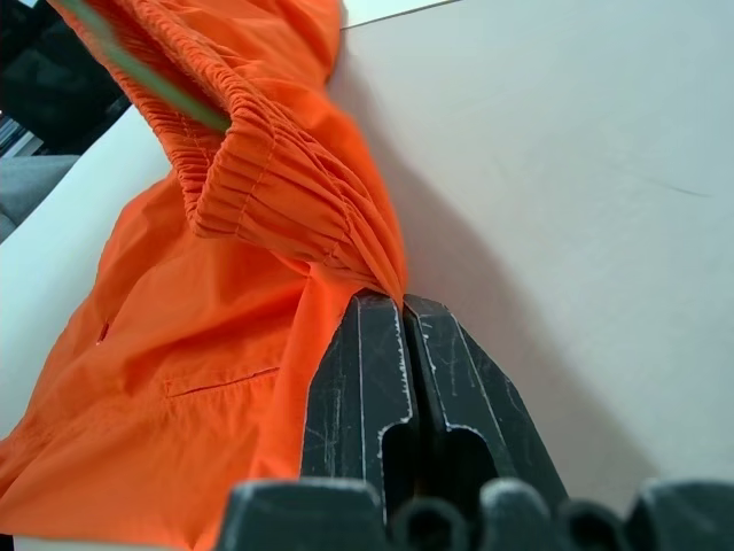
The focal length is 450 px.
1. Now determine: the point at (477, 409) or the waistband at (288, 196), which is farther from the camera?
The waistband at (288, 196)
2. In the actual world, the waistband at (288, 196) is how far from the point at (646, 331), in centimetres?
9.1 cm
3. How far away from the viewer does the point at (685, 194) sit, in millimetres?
125 mm
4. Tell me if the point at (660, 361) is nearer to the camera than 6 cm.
Nope
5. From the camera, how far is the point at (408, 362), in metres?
0.065 m
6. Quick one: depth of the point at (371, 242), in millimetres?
87 mm
